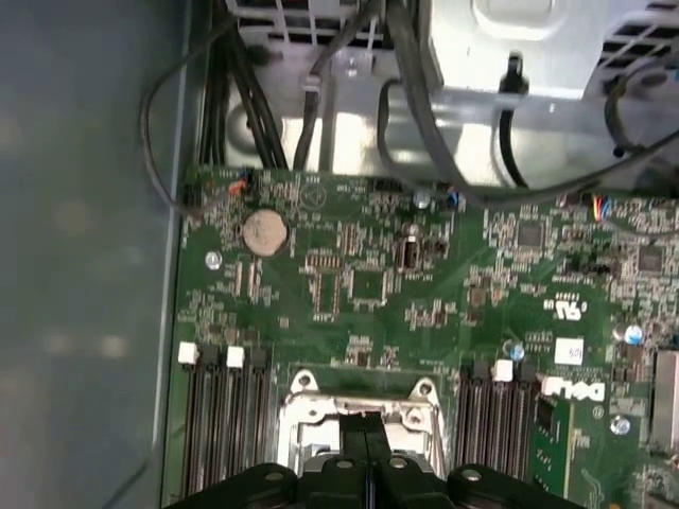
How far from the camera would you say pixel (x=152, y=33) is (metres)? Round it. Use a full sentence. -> The range from the camera to pixel (x=152, y=33) is 0.16m.
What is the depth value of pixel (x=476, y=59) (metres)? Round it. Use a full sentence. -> Pixel (x=476, y=59) appears at a camera distance of 0.11m.
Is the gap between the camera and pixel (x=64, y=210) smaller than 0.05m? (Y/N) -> N.
